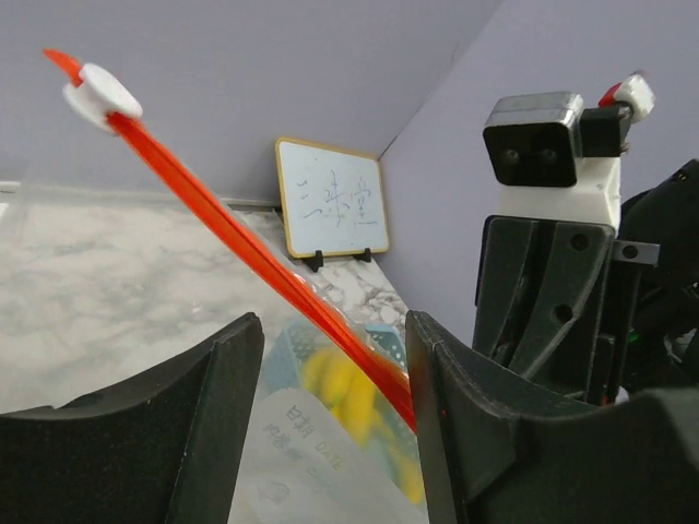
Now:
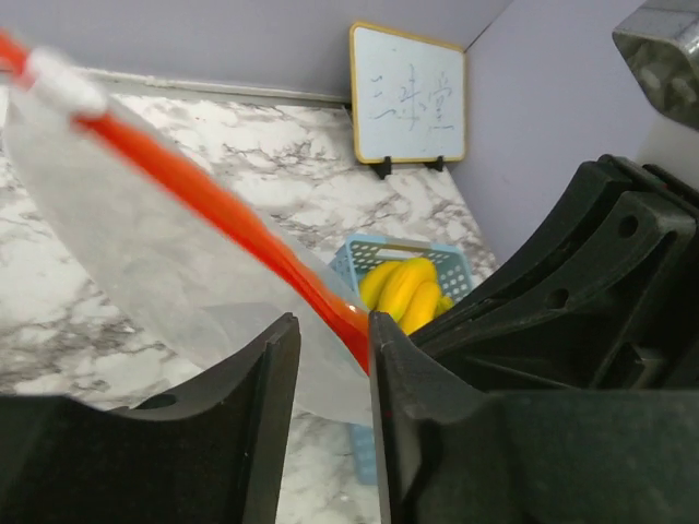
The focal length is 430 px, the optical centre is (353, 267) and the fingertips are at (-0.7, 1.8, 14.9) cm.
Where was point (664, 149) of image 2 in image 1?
[519, 207]
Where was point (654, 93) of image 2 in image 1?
[508, 168]
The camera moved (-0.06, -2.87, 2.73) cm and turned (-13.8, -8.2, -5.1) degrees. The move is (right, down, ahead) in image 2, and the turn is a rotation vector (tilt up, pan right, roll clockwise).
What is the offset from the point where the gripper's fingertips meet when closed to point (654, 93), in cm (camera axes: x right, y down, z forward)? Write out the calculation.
Match in image 1: (508, 168)
Lens distortion: too large to triangulate
Estimated depth ≈ 14.7 cm
Right of the camera ≈ 10.5 cm
Down from the camera ≈ -6.1 cm
Offset = (right, down, depth) − fingertips = (10.5, -6.1, 14.7) − (-0.7, 1.8, 14.9) = (11.2, -7.9, -0.2) cm
Is that point where the fingertips would close? no
